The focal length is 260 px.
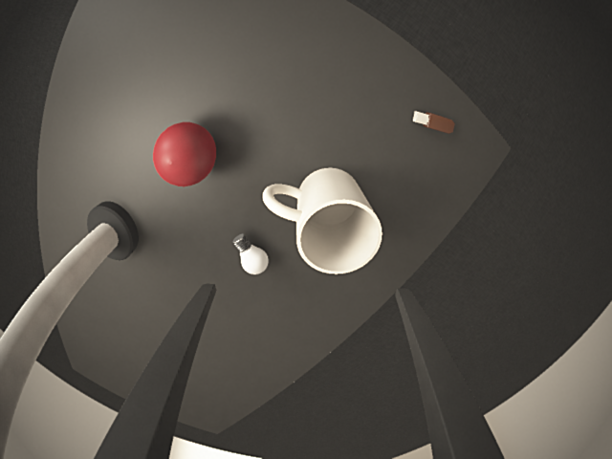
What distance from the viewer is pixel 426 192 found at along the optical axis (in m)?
0.30

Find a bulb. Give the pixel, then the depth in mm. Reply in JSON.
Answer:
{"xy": [251, 255], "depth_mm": 304}

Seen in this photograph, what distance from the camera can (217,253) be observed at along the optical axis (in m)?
0.34

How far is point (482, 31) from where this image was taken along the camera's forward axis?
0.62 metres

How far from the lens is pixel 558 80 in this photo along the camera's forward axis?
661mm

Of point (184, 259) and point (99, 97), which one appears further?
point (184, 259)

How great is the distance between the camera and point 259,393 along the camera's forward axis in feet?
1.75

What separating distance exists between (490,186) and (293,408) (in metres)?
2.18

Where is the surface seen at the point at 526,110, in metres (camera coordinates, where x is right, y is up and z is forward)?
(0.967, 0.522, 0.760)

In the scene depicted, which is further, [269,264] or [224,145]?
[269,264]

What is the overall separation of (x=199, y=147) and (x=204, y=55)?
10.9 cm

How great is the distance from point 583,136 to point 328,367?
7.001ft

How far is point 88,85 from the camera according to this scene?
213 mm

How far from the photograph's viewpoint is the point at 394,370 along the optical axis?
5.221 feet

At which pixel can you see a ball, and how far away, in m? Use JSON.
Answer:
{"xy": [185, 154], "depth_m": 0.209}

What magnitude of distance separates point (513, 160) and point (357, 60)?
43.28 inches

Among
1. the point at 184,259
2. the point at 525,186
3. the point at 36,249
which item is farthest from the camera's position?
the point at 36,249

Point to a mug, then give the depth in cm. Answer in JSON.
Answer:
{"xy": [333, 226], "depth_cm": 31.0}

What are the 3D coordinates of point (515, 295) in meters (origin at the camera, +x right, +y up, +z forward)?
(1.400, -0.437, 1.295)

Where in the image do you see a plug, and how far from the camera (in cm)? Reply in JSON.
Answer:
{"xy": [434, 121], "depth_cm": 24.4}

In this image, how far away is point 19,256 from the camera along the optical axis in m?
1.09
